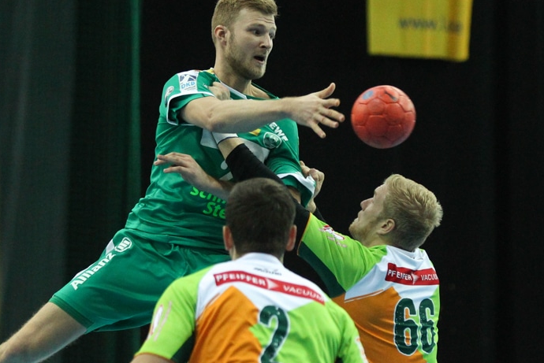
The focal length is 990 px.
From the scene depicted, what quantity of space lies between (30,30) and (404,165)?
8.81m

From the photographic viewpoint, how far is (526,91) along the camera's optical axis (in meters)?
19.0

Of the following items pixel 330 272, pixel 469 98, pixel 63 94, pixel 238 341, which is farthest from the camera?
pixel 469 98

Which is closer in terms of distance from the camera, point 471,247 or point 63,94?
point 63,94

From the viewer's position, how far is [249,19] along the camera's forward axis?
18.2ft

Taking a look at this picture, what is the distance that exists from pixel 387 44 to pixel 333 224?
3.23 metres

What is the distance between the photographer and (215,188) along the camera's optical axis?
17.2ft

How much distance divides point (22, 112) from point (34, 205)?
3.43 ft

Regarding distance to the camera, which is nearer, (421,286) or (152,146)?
(421,286)

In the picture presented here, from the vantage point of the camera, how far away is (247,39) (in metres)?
5.52

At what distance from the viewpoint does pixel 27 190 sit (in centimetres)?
1050

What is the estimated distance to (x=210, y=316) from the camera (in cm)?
352

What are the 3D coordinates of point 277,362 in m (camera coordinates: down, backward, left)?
(0.64, -3.49, -0.02)

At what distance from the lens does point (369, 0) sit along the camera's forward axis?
16.7m

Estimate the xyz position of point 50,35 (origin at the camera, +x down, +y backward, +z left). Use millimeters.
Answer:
(-1576, -10631, 2377)

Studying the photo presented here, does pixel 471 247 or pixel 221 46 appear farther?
pixel 471 247

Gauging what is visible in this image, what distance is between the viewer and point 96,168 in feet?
34.3

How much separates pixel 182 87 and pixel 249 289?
2.06 m

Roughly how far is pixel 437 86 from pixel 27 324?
13.6m

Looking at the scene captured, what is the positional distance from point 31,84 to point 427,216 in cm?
631

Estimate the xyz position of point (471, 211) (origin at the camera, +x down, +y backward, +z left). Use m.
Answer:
(0.56, -18.50, -3.71)

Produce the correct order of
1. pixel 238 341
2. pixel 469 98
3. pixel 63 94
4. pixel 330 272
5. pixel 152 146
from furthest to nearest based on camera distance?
1. pixel 469 98
2. pixel 152 146
3. pixel 63 94
4. pixel 330 272
5. pixel 238 341

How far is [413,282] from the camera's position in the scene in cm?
546
